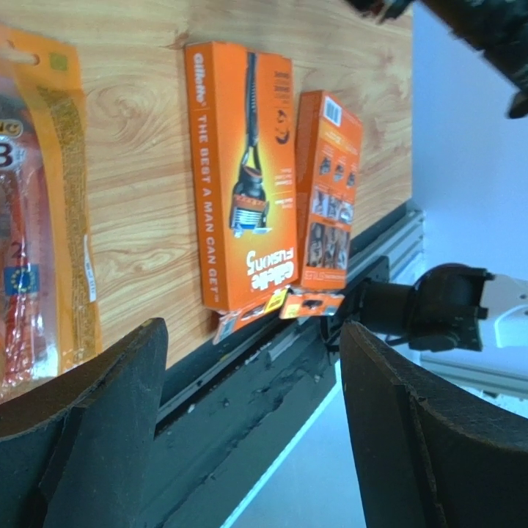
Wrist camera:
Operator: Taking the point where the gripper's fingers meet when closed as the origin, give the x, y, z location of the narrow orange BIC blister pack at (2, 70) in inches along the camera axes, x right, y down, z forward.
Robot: (-4.3, -4.1, 2.2)
